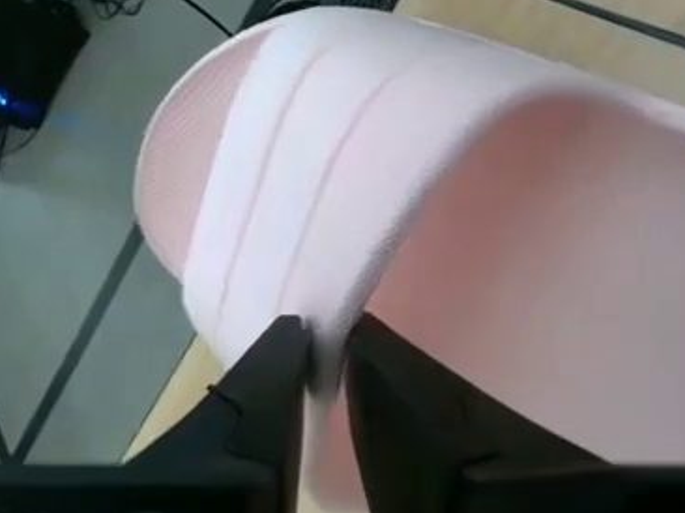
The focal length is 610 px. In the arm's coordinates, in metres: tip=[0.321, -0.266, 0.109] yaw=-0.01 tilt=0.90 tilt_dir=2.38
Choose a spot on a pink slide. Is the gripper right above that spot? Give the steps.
Pink slide: at (599, 242)
Where the gripper would land: (469, 347)
Error right in the picture ≈ 0.031 m
Error up in the picture ≈ 0.024 m
Picture right, in the arm's axes = (cos(yaw), sin(yaw)) = (cos(-0.01), sin(-0.01)) = (1.000, -0.010)
Picture up, in the arm's axes = (-sin(yaw), cos(yaw)) = (0.010, 1.000)
Move = error right · picture right + error up · picture up = 0.031 · (1.000, -0.010) + 0.024 · (0.010, 1.000) = (0.031, 0.024) m
New position = tip + move = (0.321, -0.266) + (0.031, 0.024) = (0.352, -0.242) m
Length of the move = √(0.031² + 0.024²) = 0.039 m
Lined up (within 0.02 m)? 0.039 ≥ 0.02, so no
